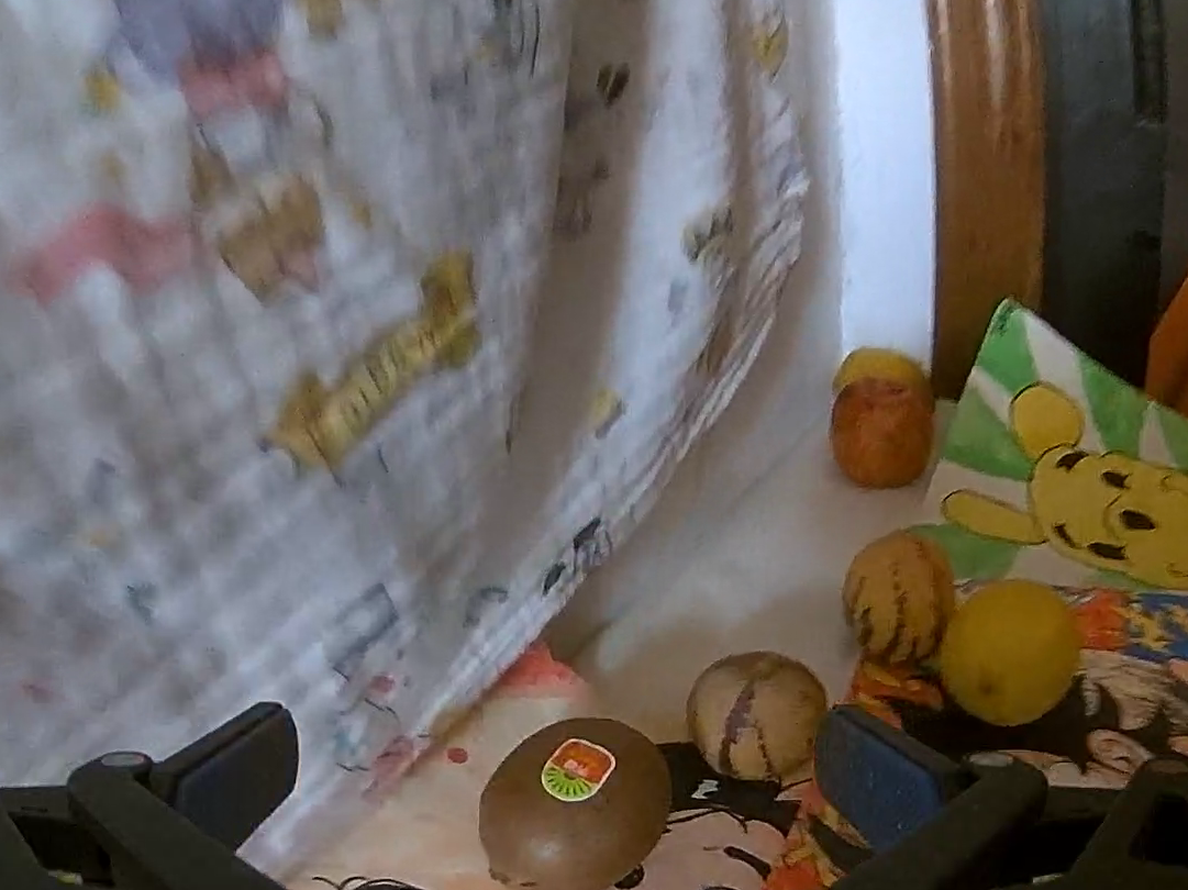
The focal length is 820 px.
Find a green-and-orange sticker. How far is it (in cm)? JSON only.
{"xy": [577, 769], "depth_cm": 22.7}
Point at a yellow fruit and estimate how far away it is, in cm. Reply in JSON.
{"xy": [1010, 655], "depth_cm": 26.1}
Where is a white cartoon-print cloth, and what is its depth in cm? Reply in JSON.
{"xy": [234, 209], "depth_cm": 14.9}
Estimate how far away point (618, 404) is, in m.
0.299
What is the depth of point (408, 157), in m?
0.180
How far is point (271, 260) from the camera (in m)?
0.160
